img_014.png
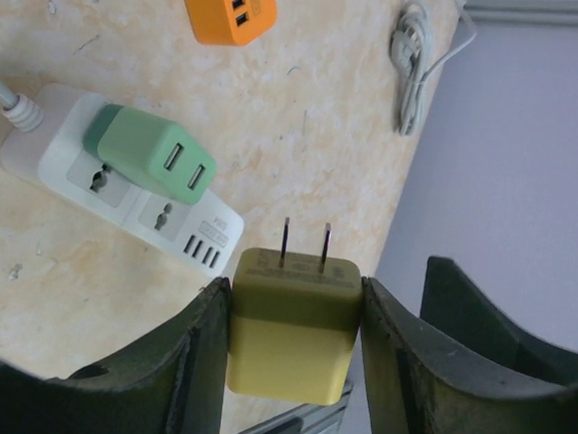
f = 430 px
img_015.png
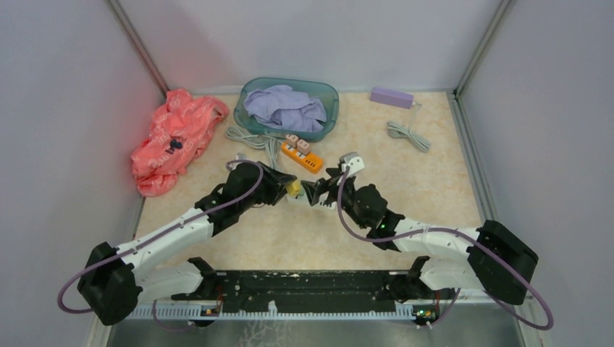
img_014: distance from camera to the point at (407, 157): 71.2cm.
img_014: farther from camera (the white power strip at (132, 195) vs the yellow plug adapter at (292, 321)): The white power strip.
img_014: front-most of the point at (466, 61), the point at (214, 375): The point at (214, 375).
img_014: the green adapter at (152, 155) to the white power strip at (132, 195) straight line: 6.1cm.
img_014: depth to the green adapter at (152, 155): 17.6cm.
